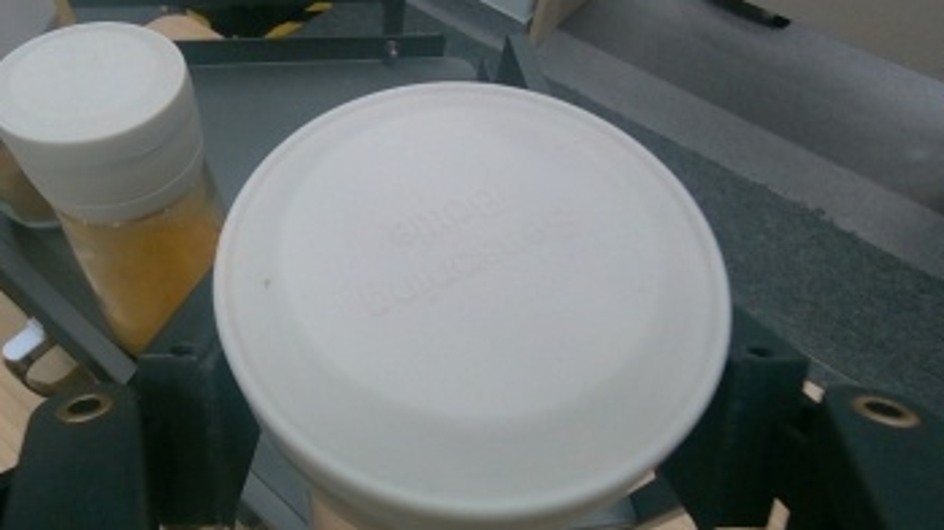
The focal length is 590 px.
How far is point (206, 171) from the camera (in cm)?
20.7
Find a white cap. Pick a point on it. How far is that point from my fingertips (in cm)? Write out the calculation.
Where the fingertips would meet: at (435, 286), depth ≈ 11.2 cm
White cap: at (93, 109), depth ≈ 16.3 cm
Forward = object depth - fingertip depth = 16.3 - 11.2 = 5.1 cm
Right of the fingertips ≈ -9.1 cm
Down from the fingertips ≈ -4.6 cm
Straight-line distance = √(forward² + right² + down²) = √(5.1² + (-9.1)² + (-4.6)²) = 11.4 cm
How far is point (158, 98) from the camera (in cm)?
16.7
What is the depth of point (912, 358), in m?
1.16
